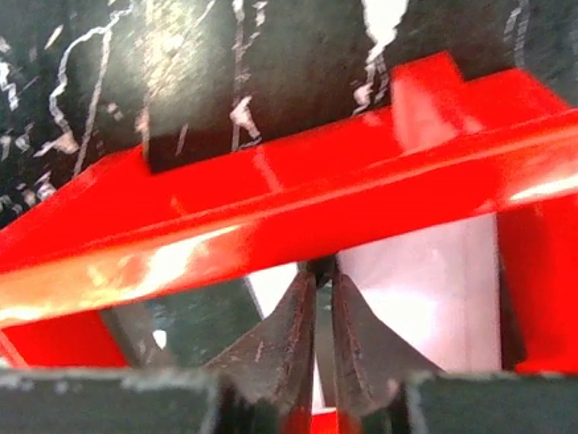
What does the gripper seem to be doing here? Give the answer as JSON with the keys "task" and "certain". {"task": "reaching toward or handling a red plastic object", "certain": false}
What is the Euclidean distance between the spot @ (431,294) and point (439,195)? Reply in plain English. Around 0.103 metres, point to point.
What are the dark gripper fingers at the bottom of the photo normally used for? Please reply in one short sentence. They are used to grasp and hold objects.
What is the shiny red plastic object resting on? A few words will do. a dark surface with white veins
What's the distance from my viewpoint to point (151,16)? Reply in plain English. The depth is 0.144 metres.
